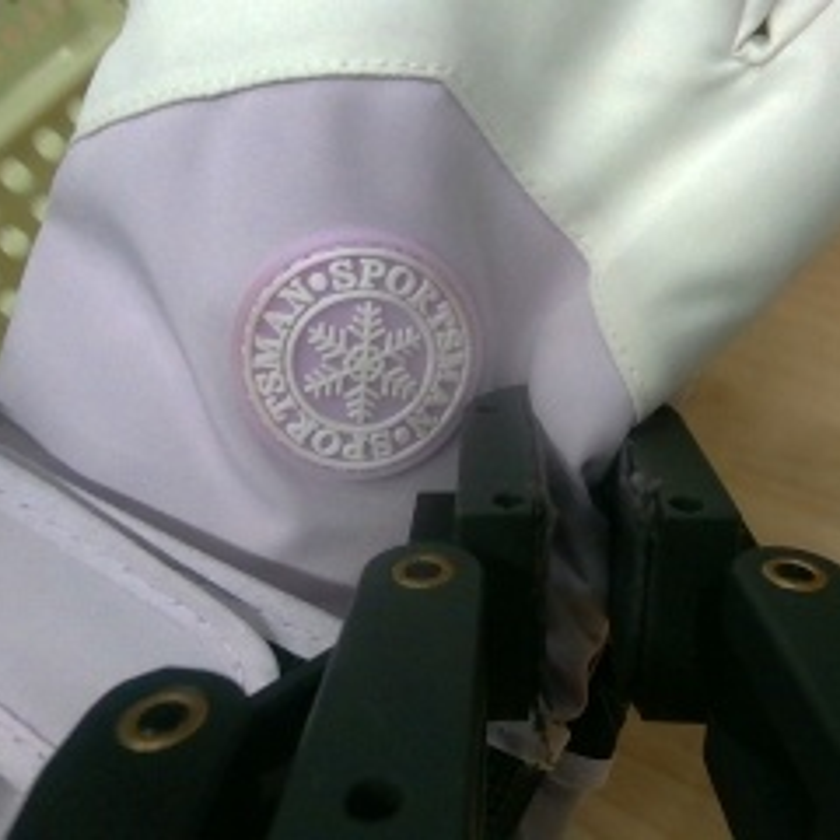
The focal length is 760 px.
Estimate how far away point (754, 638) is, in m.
0.067
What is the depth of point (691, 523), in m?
0.077
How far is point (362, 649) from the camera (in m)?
0.062
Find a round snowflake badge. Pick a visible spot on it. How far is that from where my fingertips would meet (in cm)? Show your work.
Where the fingertips would meet: pixel (548, 478), depth ≈ 11.2 cm
Round snowflake badge: pixel (362, 362), depth ≈ 9.3 cm
Ahead = object depth - fingertip depth = 9.3 - 11.2 = -1.9 cm
Right of the fingertips ≈ -2.4 cm
Down from the fingertips ≈ -1.6 cm
Straight-line distance = sqrt(ahead^2 + right^2 + down^2) = sqrt((-1.9)^2 + (-2.4)^2 + (-1.6)^2) = 3.5 cm
